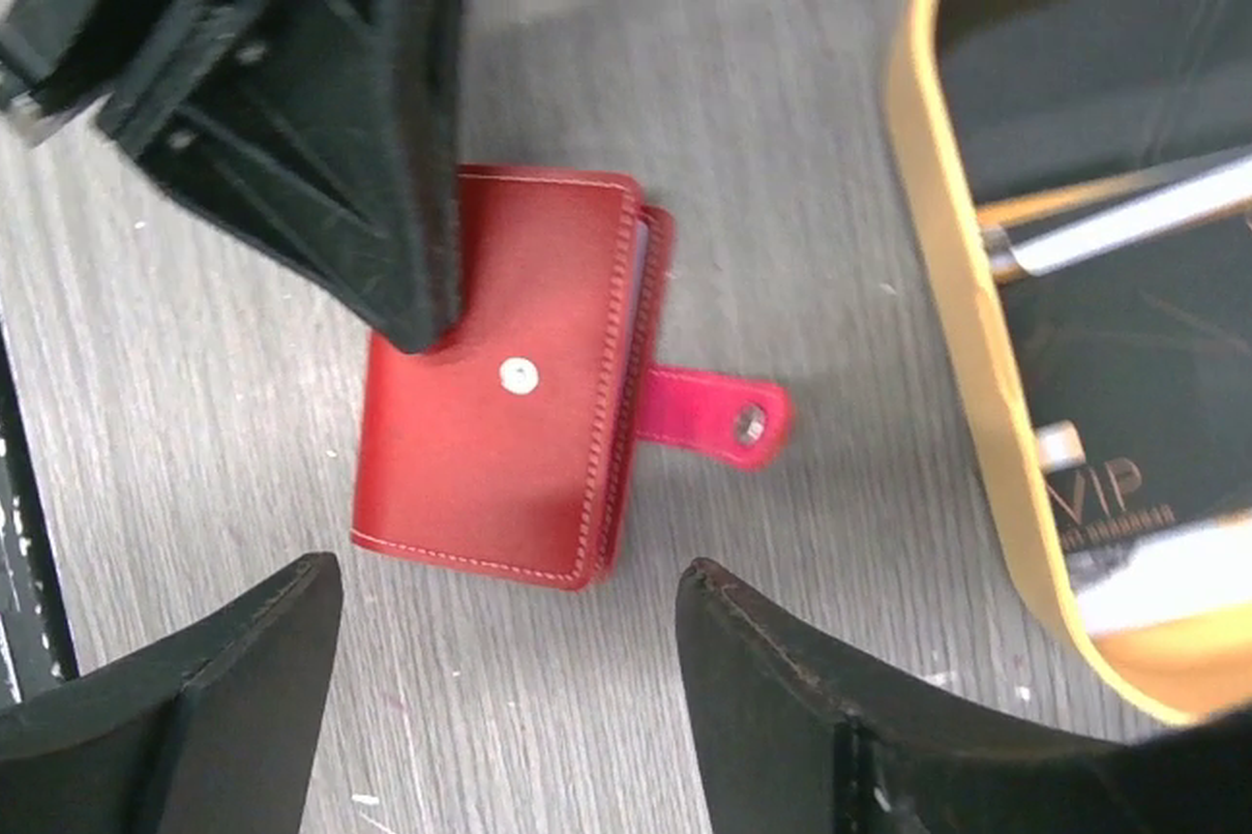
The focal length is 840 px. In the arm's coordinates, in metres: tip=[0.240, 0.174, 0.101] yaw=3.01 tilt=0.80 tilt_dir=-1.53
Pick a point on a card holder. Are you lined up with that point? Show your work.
Card holder: at (507, 417)
Going straight down, the gripper lands at: (550, 521)
Offset right in the image ≈ -0.012 m
Offset up in the image ≈ 0.027 m
Image right, in the arm's axes = (cos(yaw), sin(yaw)) = (cos(3.01), sin(3.01)) = (-0.991, 0.131)
Image up, in the arm's axes = (-sin(yaw), cos(yaw)) = (-0.131, -0.991)
Move = offset right × image right + offset up × image up = -0.012 × (-0.991, 0.131) + 0.027 × (-0.131, -0.991) = (0.008, -0.028) m
Goal = tip + move = (0.240, 0.174) + (0.008, -0.028) = (0.248, 0.146) m
Distance to move = √(0.008² + (-0.028)²) = 0.029 m
Lined up (within 0.02 m)? 0.029 ≥ 0.02, so no
